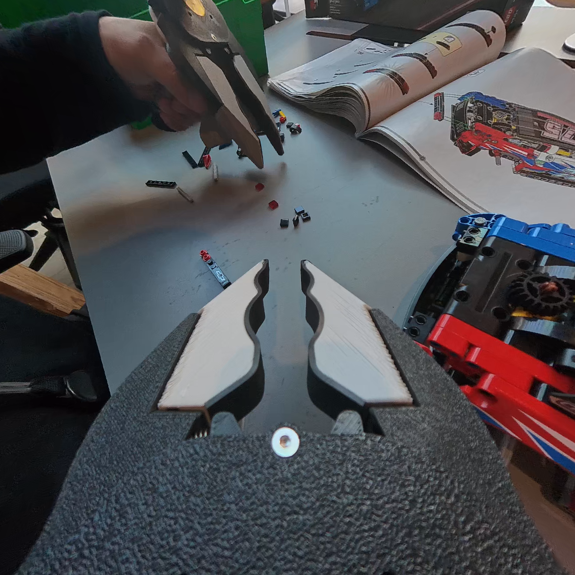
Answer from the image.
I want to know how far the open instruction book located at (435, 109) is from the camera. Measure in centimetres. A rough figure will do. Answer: 25
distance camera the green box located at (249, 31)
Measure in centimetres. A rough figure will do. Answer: 39
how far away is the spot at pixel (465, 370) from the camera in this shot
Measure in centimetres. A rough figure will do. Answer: 11
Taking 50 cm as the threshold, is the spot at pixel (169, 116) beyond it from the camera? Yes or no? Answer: No.
